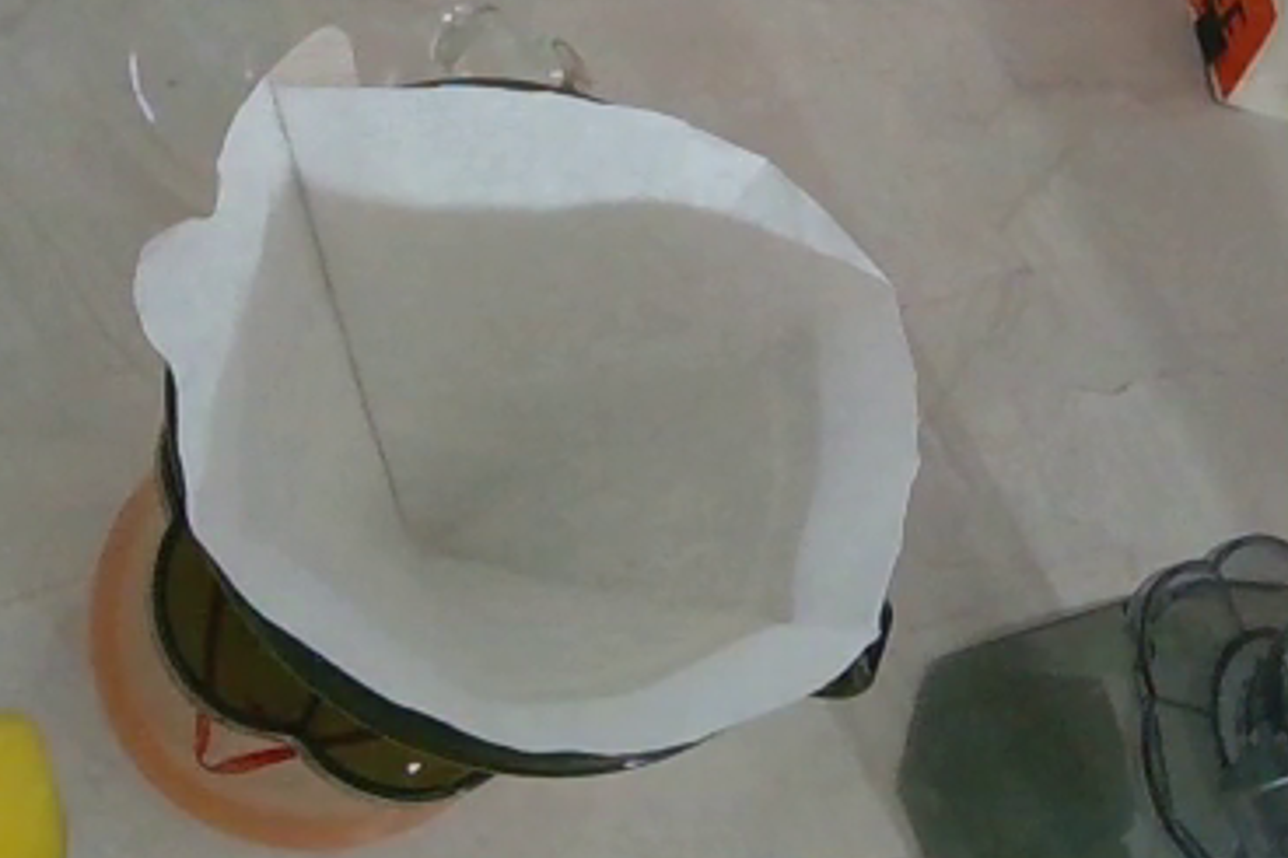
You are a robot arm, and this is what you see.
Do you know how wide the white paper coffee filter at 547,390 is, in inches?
about 4.1 inches
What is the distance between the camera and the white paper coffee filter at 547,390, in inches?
about 9.2 inches
